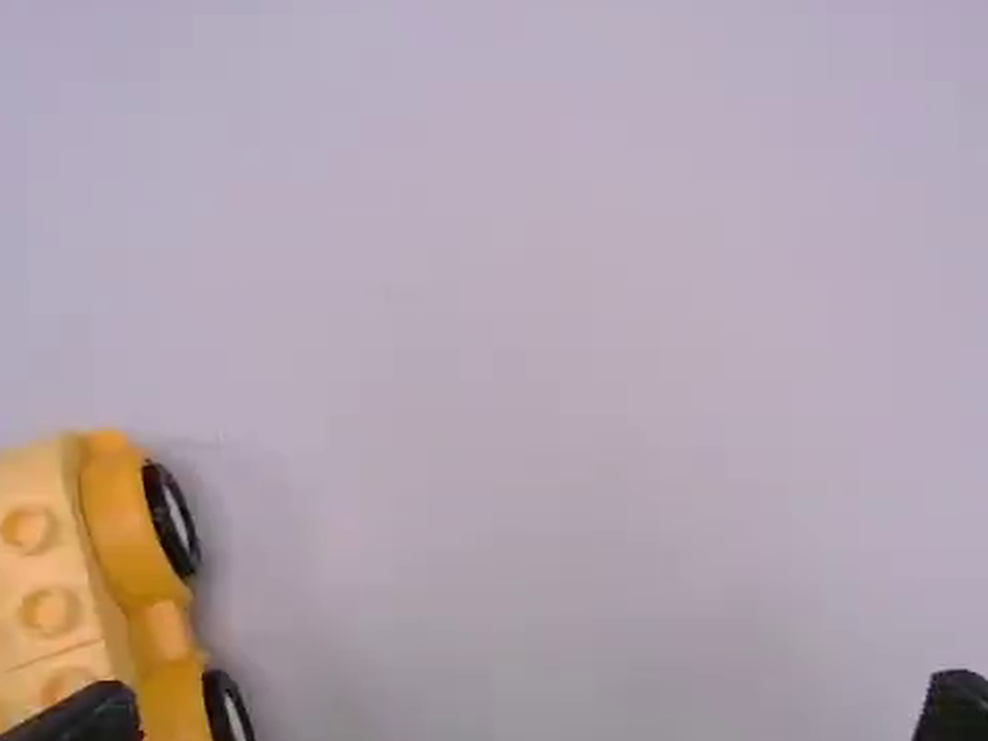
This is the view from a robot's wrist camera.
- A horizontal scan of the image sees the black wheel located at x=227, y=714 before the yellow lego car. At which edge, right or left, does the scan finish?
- left
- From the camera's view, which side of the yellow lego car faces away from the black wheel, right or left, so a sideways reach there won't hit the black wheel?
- left
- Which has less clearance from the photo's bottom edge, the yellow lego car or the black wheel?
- the black wheel
